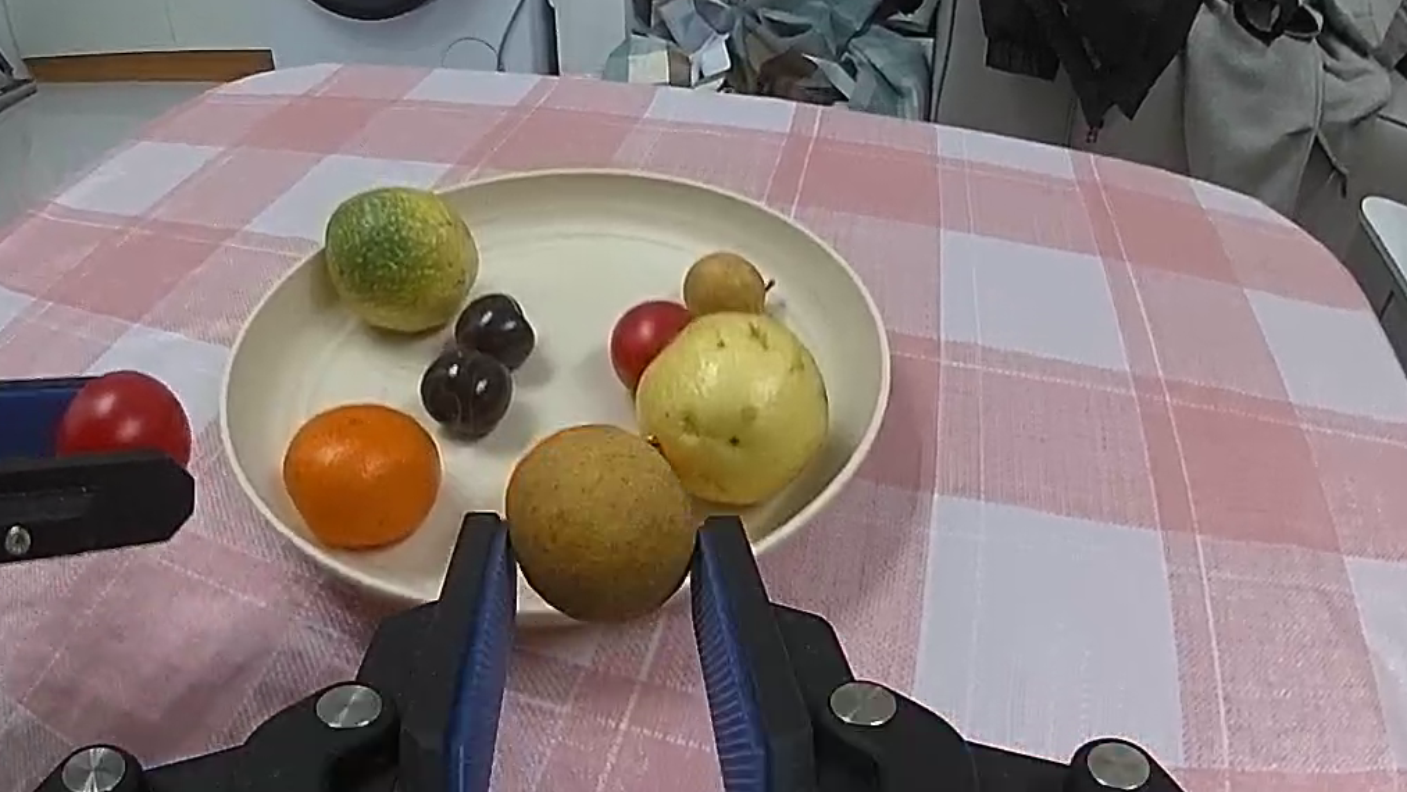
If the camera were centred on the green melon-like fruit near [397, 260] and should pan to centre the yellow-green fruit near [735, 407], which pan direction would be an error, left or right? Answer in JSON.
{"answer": "left"}
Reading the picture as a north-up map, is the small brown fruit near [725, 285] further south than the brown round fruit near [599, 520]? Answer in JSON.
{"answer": "no"}
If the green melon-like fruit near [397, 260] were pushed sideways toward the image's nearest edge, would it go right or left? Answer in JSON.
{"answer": "left"}
